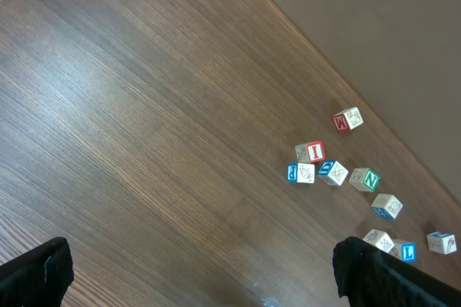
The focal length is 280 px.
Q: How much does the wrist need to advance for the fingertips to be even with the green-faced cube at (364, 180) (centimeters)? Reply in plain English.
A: The green-faced cube at (364, 180) lies ahead of the gripper tips, along the gripper axis, by 32.4 centimeters.
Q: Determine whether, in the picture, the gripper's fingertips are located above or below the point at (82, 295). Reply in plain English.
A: The gripper's fingertips appear above the point at (82, 295) in the picture.
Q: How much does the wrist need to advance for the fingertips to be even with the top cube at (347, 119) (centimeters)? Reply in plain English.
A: The top cube at (347, 119) lies ahead of the gripper tips, along the gripper axis, by 36.8 centimeters.
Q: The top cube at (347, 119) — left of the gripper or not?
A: nope
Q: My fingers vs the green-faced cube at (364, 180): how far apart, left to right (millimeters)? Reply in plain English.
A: Taken left-right from the claw, the green-faced cube at (364, 180) is located 259 millimeters to the right.
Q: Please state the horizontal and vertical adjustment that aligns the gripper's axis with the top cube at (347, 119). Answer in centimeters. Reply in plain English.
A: To center the top cube at (347, 119) on the tool axis, the gripper moves 23.0 centimeters to the right and 7.8 centimeters down.
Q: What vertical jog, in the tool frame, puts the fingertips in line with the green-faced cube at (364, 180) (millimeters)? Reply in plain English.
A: The TCP, moving up or down in the gripper frame to center on the green-faced cube at (364, 180), needs to go 169 millimeters down.
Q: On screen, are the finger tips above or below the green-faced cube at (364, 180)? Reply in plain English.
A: In the photo, the finger tips are below the green-faced cube at (364, 180).
